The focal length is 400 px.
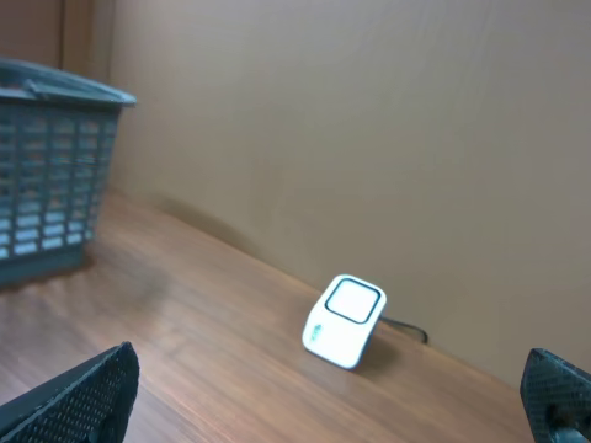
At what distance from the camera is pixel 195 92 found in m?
0.866

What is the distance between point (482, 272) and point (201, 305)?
0.449m

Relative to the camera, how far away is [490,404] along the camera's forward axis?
564mm

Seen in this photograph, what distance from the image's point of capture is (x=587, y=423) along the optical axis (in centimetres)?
6.8

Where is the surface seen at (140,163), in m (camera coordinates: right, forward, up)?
(-0.372, 1.002, 0.142)

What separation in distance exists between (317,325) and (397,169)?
11.26 inches

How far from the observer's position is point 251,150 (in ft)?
2.670

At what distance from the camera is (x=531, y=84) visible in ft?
1.726

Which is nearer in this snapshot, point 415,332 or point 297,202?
point 415,332

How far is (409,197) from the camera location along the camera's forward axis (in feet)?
2.145

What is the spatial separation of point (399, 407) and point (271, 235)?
16.54 inches

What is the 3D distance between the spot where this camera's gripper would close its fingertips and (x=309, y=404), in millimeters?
445

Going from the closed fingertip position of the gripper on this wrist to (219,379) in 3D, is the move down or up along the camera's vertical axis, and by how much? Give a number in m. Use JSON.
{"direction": "down", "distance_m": 0.162}

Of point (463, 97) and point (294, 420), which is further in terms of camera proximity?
point (463, 97)

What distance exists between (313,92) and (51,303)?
1.712 ft

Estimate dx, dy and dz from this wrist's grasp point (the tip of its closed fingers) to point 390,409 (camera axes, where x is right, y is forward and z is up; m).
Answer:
(0.118, 0.421, -0.213)

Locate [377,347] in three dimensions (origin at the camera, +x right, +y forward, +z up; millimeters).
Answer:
(134, 641, -205)

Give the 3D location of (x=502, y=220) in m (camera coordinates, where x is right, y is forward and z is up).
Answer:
(0.315, 0.580, 0.001)

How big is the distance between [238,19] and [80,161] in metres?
0.400

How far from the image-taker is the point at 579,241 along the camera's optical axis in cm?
52.9

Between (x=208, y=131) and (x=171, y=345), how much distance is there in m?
0.481

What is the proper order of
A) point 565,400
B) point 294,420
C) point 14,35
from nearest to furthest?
point 565,400, point 294,420, point 14,35

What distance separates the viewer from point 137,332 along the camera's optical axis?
55.7 centimetres

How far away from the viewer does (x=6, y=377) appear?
1.468 ft

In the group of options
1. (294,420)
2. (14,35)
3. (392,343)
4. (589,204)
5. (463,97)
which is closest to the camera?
(294,420)

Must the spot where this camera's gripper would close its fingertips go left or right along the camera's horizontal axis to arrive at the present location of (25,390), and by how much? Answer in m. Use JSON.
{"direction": "left", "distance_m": 0.287}
